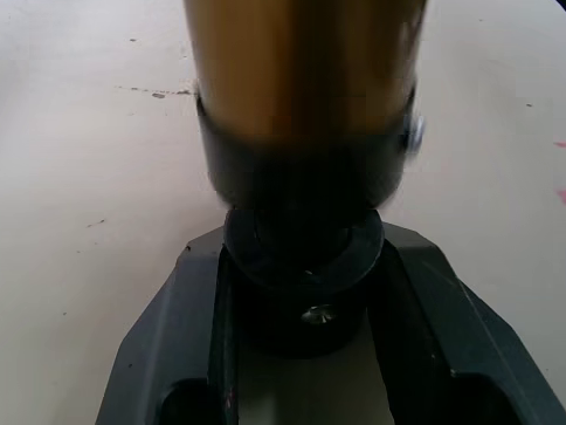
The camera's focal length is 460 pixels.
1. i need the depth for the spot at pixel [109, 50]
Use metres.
0.15
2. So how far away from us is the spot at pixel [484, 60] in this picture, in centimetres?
16
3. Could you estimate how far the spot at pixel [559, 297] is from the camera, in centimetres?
10
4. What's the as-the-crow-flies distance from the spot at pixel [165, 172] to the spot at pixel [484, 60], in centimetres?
11
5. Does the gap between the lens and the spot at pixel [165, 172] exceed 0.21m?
No.
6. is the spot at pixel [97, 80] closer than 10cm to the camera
No.
